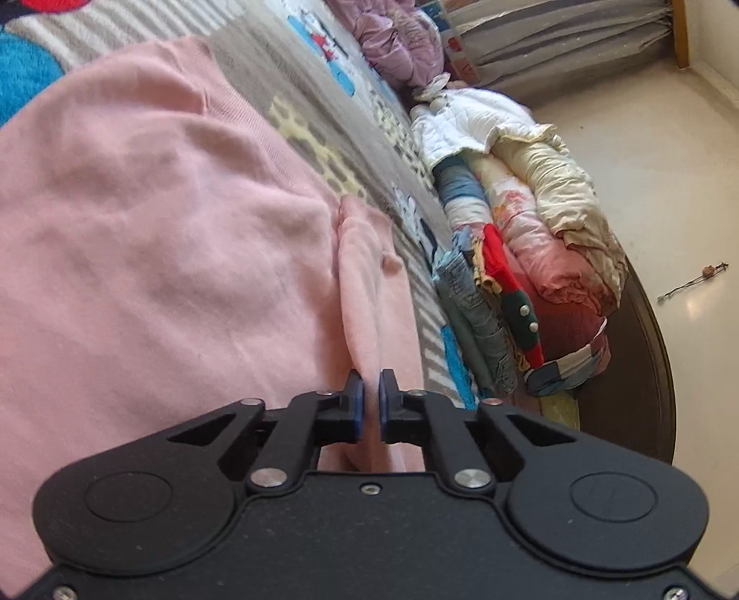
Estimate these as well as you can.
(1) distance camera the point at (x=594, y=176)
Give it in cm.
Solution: 132.6
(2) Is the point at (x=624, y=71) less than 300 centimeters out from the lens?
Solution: Yes.
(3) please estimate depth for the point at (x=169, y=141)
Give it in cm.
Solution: 12.0
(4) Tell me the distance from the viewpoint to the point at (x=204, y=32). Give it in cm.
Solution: 18.2
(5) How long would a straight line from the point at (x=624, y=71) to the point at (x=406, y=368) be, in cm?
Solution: 238.0
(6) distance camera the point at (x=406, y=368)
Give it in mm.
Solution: 215
